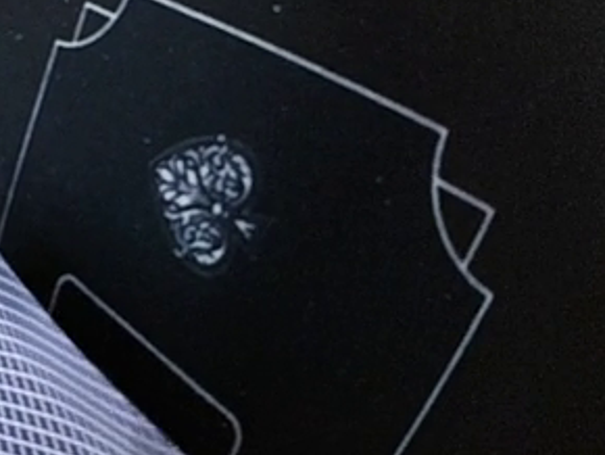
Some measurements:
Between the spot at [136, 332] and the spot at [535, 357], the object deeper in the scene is the spot at [136, 332].
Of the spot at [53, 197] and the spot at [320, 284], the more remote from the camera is the spot at [53, 197].
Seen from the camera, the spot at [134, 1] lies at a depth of 0.108 m.
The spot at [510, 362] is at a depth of 0.080 m.
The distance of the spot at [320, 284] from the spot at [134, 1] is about 0.055 m.
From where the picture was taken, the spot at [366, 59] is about 0.088 m away.
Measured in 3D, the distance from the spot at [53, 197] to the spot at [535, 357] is 0.085 m.
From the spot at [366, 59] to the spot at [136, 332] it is 0.056 m.
